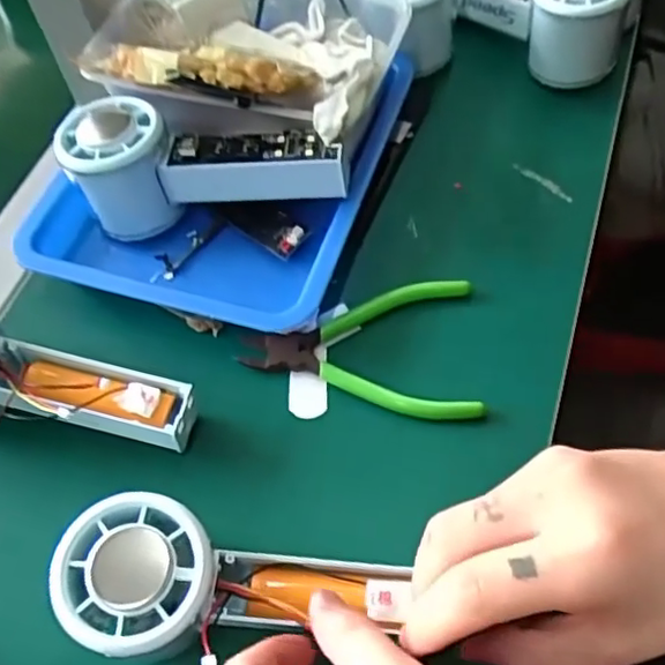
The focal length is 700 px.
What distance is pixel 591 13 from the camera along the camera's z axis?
40.9 centimetres

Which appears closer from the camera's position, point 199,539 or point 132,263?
point 199,539

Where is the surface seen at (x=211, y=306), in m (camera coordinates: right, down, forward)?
(-0.061, -0.013, 0.354)

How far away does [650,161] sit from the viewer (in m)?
0.636

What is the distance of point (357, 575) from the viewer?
0.284 m

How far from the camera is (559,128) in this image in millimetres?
446

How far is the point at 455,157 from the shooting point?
1.408 feet

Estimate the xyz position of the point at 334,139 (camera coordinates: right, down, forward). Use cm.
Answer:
(0.1, -9.8, 35.6)

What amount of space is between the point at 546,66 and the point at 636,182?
0.242 meters

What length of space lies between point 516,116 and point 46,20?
0.291m

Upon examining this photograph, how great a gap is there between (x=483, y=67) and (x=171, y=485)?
34.1 cm

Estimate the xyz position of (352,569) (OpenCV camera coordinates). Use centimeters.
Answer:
(0.8, 9.6, 28.5)

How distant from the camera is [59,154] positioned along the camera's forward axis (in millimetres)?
364

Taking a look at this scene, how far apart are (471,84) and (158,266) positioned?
240 millimetres

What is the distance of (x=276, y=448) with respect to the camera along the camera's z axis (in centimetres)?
34.7

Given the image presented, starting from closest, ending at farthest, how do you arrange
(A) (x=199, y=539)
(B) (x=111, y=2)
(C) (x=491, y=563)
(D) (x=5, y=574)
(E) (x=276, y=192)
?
(C) (x=491, y=563) < (A) (x=199, y=539) < (D) (x=5, y=574) < (E) (x=276, y=192) < (B) (x=111, y=2)

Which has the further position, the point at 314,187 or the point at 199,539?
the point at 314,187

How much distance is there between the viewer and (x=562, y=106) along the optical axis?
460 millimetres

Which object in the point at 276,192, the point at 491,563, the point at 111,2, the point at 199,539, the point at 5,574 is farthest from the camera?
the point at 111,2

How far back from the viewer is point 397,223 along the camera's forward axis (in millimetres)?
412

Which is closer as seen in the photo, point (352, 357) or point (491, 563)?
point (491, 563)

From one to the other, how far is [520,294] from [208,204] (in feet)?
0.589
